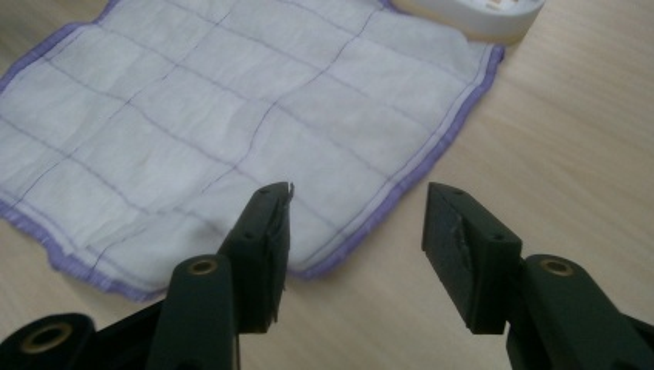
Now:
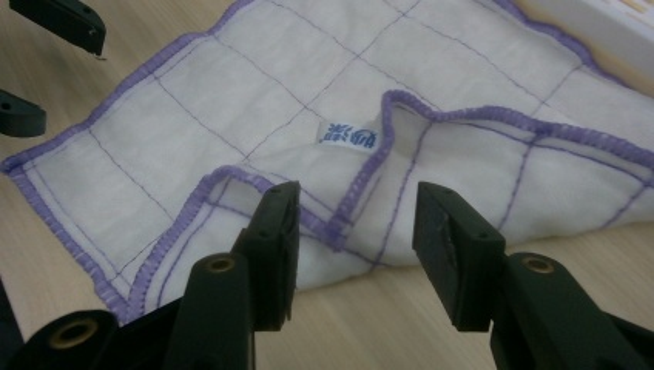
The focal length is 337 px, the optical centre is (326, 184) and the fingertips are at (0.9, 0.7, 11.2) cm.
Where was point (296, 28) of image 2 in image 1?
[165, 10]
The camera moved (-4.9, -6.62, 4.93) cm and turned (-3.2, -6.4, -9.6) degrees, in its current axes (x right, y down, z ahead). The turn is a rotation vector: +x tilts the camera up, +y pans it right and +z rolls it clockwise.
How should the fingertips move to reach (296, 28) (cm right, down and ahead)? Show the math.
In image 1: (165, 10)
Lens distortion: small
Without the rotation = (165, 10) rotated by (3.2, 6.4, 9.6) degrees = (236, -28)
Parallax in x = 236 − 296 = -60 px
Pixels from centre = 236 − 326 = -90 px
Depth = (focal length × move right − pixels from centre × move ahead) ÷ parallax = (337 × (-4.9) − (-90) × 4.93) ÷ (-60) = (-1651.3 − (-443.7)) ÷ (-60) = -1207.6 ÷ (-60) = 20.1 cm
Right of the camera = (x − centre x) × depth ÷ focal length = (296 − 326) × 20.1 ÷ 337 = -1.8 cm
Down from the camera = (y − centre y) × depth ÷ focal length = (28 − 184) × 20.1 ÷ 337 = -9.3 cm
Offset = (right, down, depth) − fingertips = (-1.8, -9.3, 20.1) − (0.9, 0.7, 11.2) = (-2.7, -10.0, 8.9) cm
Between the fingers? no
